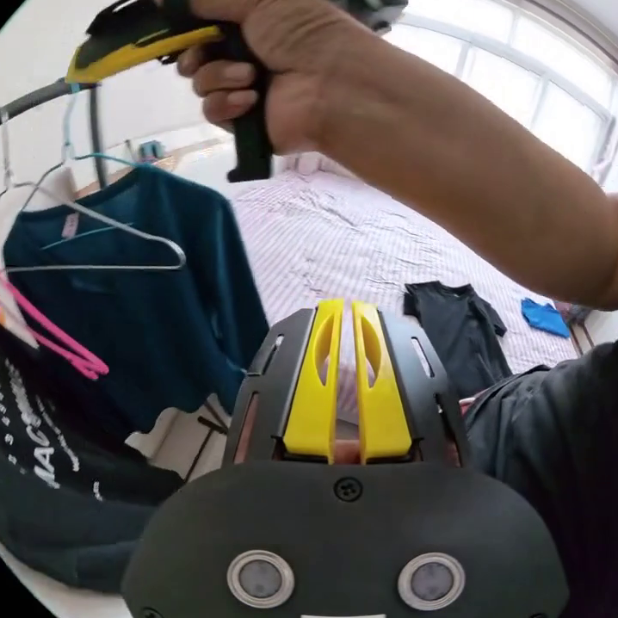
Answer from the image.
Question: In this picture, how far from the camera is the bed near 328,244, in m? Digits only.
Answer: 1.65

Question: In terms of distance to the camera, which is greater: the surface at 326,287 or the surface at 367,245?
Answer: surface at 367,245

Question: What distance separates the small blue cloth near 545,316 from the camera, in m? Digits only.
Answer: 1.25

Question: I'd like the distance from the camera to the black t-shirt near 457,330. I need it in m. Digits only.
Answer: 1.17

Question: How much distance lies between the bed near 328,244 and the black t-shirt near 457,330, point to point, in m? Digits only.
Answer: 1.01

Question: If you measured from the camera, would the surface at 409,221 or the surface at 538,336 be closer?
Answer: surface at 538,336

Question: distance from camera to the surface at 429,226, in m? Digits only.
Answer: 1.98

